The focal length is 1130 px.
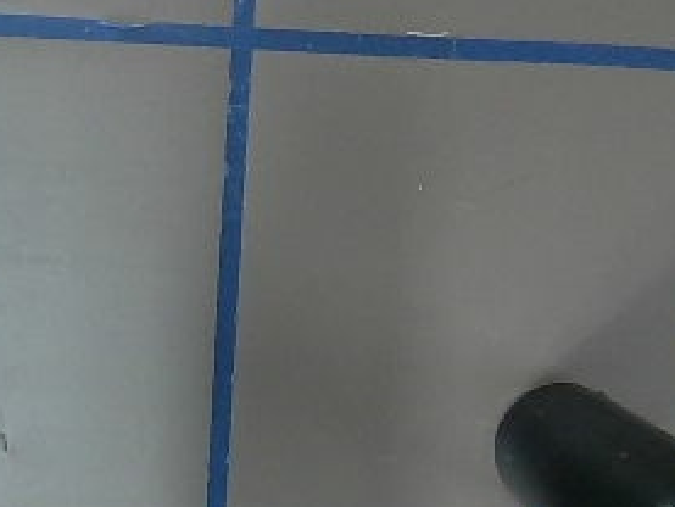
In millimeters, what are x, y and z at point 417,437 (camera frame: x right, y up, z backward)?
(39, -91, -564)

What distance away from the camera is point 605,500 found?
0.451 meters

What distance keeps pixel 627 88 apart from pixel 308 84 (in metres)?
0.153

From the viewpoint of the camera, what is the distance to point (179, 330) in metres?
0.532

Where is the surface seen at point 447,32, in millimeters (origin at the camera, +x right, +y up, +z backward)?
(50, 102, -533)

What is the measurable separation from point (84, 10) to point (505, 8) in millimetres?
195

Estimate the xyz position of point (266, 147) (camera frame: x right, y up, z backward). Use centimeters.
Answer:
(-3.3, 5.0, -52.6)

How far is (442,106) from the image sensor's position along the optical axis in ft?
1.767

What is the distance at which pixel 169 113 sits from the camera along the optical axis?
0.515 meters

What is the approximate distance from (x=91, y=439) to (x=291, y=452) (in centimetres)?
9.8

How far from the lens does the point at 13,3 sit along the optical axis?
1.621 feet

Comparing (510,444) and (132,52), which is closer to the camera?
(132,52)

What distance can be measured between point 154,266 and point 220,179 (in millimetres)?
52

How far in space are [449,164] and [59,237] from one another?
18.7 centimetres

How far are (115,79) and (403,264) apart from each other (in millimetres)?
162

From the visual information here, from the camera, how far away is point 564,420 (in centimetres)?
52.1

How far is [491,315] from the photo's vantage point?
0.560 meters

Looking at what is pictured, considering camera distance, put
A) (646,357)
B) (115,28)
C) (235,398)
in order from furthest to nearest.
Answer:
1. (646,357)
2. (235,398)
3. (115,28)

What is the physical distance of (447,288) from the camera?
554mm

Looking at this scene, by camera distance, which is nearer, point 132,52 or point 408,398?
point 132,52

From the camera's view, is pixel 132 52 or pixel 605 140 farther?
pixel 605 140

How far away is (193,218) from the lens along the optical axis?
52.5 cm

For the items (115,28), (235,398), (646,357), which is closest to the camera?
(115,28)
